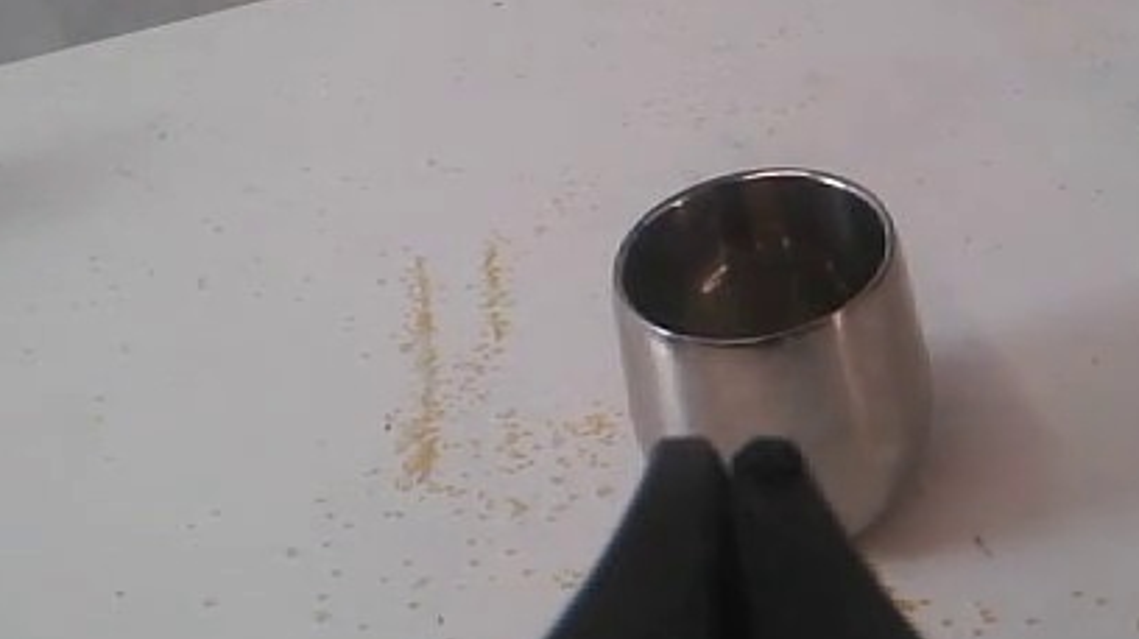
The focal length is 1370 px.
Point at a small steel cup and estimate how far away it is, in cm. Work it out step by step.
Pixel: (763, 305)
Endpoints: (625, 381), (920, 332)
Size in pixels = √((920 − 625)² + (381 − 332)²) = 299 px
Physical size ≈ 7.1 cm
Distance from the camera = focal length × physical size ÷ size in pixels = 1370 × 7.1 ÷ 299 = 32.5 cm
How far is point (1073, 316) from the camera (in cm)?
38.5
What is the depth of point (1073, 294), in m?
0.393
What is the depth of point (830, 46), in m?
0.551
